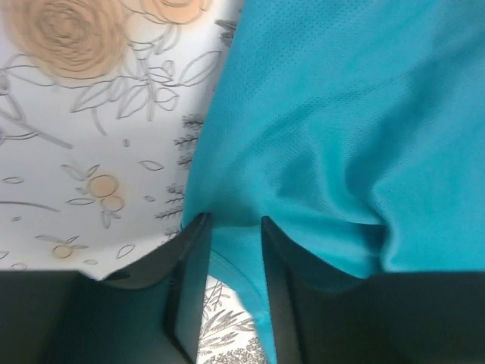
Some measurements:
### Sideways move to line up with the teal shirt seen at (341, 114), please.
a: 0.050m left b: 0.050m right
b

